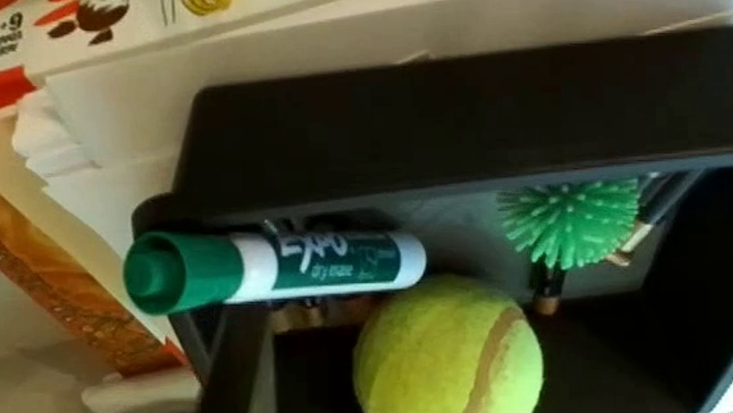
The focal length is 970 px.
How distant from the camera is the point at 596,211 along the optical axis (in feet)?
0.836

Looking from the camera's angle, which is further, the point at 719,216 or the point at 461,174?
the point at 719,216

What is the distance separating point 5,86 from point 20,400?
1.165 ft

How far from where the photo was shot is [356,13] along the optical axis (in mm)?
235

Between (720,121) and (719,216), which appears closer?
(720,121)

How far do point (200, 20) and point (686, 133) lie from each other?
0.125 m

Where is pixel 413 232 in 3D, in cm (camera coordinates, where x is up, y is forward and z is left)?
(-0.8, 30.6, -1.5)

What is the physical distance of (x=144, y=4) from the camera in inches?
10.29

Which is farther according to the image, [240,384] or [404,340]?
[404,340]

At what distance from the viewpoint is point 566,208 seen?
25.5 centimetres

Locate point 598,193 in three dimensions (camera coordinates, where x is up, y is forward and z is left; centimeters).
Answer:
(0.3, 25.3, -6.0)

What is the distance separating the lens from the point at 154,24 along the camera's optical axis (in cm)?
25.7

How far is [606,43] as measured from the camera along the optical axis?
0.808 feet

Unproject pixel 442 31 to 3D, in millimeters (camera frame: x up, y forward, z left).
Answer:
(44, 241, -19)

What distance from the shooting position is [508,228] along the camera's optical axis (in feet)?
0.887

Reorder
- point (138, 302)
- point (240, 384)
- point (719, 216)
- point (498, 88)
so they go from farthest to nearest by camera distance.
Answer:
point (719, 216) → point (498, 88) → point (138, 302) → point (240, 384)

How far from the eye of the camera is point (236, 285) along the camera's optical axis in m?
0.222

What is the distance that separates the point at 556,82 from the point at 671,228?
0.113 m

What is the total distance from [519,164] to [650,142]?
0.030m

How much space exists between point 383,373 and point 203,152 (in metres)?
0.109

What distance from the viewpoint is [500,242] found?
32.0cm

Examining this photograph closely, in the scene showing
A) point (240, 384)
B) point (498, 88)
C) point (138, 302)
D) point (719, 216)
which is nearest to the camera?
point (240, 384)

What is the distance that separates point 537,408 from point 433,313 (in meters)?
0.073
